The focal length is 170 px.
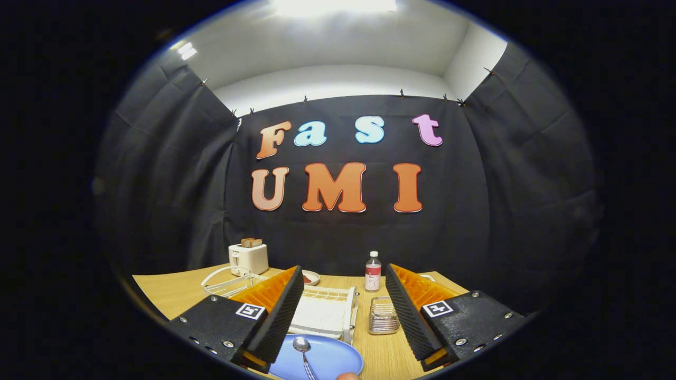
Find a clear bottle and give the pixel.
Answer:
(373, 272)

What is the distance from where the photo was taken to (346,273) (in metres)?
0.822

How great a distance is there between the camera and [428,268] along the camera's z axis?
76.5 centimetres

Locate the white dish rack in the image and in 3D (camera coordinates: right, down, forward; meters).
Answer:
[325,314], at (-0.050, 0.377, 0.374)

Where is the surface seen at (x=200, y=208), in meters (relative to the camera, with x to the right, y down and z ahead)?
(-0.955, 0.087, 0.865)

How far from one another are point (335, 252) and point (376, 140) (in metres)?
0.776

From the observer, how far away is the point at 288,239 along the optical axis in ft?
2.994

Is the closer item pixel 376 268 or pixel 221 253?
pixel 376 268

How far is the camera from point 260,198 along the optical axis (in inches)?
39.44

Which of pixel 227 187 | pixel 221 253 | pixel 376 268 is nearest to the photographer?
pixel 376 268

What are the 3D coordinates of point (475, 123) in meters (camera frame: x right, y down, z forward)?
(0.984, -0.623, 0.881)

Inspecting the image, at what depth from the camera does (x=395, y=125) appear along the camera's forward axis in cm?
98.7

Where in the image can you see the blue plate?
[330, 359]

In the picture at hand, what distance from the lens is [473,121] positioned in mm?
900

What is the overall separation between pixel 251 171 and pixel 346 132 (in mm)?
708

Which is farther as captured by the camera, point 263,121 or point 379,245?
point 263,121

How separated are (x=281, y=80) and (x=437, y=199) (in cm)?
198.7

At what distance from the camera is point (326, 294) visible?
52.6 cm

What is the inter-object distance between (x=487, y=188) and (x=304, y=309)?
1162mm

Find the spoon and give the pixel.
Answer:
(303, 347)

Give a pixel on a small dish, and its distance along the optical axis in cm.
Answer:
(310,277), 69.6 cm

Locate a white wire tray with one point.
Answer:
[229,282]

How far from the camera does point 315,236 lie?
89.3cm
